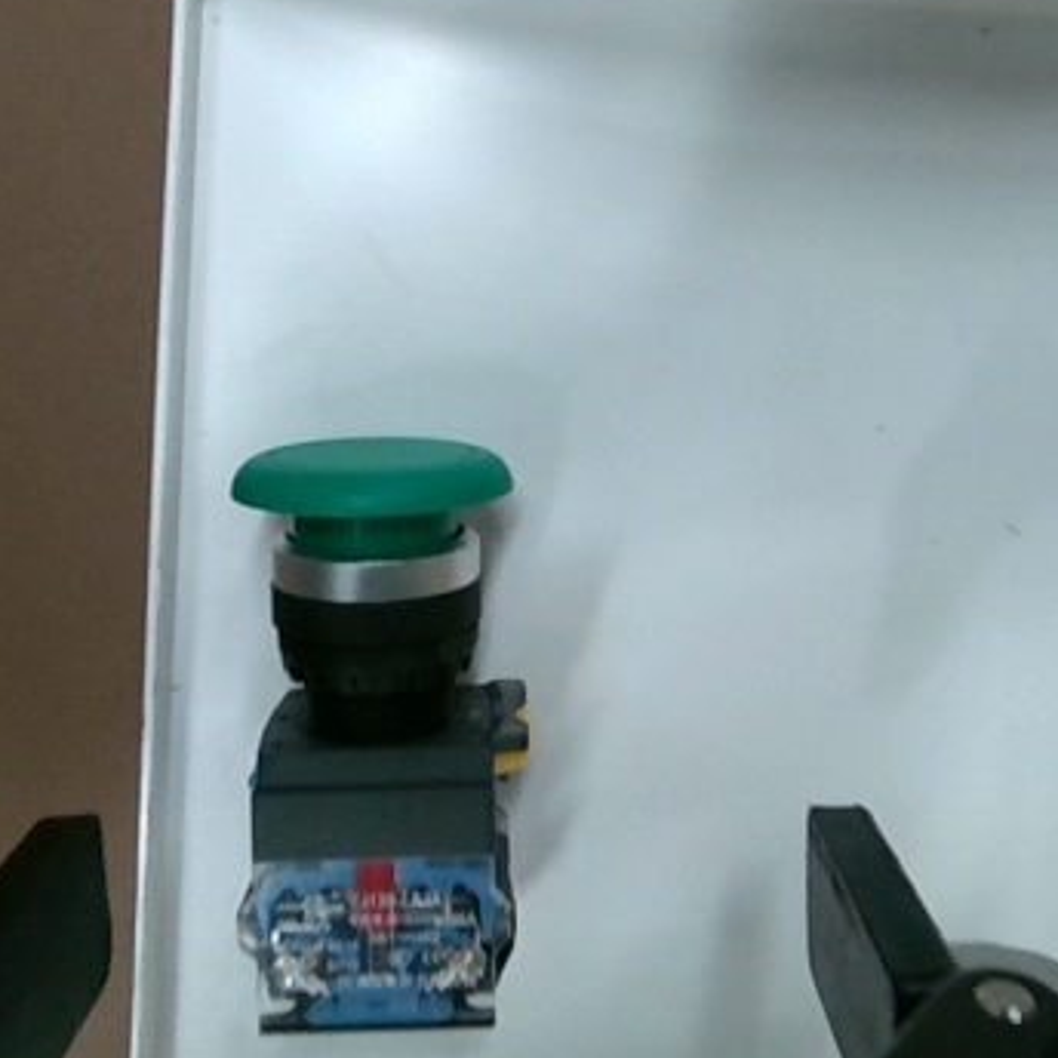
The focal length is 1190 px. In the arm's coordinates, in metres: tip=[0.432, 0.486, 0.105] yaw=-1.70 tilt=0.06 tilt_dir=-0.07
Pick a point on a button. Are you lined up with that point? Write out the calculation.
Button: at (367, 721)
Spot straight below the gripper: (466, 775)
Error right in the picture ≈ -0.016 m
Error up in the picture ≈ 0.007 m
Picture right, in the arm's axes = (cos(yaw), sin(yaw)) = (cos(-1.70), sin(-1.70)) = (-0.129, -0.992)
Picture up, in the arm's axes = (-sin(yaw), cos(yaw)) = (0.992, -0.129)
Move = error right * picture right + error up * picture up = -0.016 * (-0.129, -0.992) + 0.007 * (0.992, -0.129) = (0.009, 0.015) m
Target = tip + move = (0.432, 0.486) + (0.009, 0.015) = (0.441, 0.501) m
Length of the move = sqrt(0.009^2 + 0.015^2) = 0.017 m
Lined up (within 0.02 m)? 0.017 < 0.02, so yes
